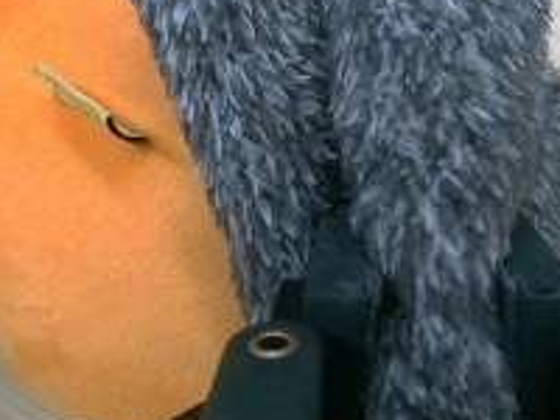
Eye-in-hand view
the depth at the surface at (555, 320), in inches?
2.7

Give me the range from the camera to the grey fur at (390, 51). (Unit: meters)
0.082

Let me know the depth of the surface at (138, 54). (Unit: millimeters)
104

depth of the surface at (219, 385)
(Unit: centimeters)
6.5

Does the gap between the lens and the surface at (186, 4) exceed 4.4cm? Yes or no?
Yes

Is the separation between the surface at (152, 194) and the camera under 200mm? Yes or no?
Yes

